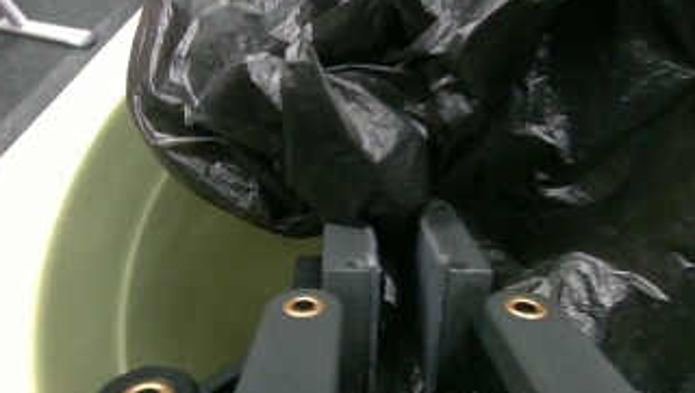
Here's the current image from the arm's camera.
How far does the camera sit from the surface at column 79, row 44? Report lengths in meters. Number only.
1.684
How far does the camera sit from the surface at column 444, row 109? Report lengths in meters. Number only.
0.090
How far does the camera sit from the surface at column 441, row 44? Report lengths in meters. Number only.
0.086
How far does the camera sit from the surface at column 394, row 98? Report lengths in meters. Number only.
0.090
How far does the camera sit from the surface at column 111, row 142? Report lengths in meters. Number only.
0.140
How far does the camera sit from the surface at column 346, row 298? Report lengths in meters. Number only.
0.078
